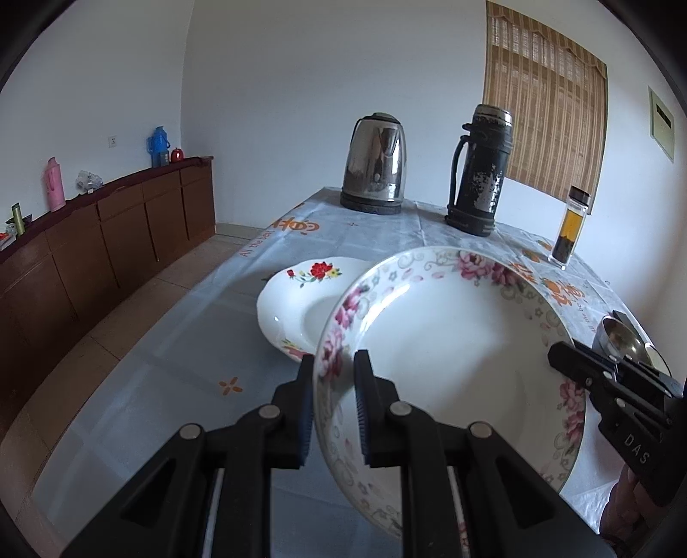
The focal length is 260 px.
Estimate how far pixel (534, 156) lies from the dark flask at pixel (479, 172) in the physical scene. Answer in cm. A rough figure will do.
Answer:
160
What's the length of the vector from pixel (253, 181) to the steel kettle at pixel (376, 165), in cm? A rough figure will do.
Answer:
181
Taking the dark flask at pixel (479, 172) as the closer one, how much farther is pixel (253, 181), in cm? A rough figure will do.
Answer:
154
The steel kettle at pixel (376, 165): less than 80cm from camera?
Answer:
yes
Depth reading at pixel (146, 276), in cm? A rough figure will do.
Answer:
162
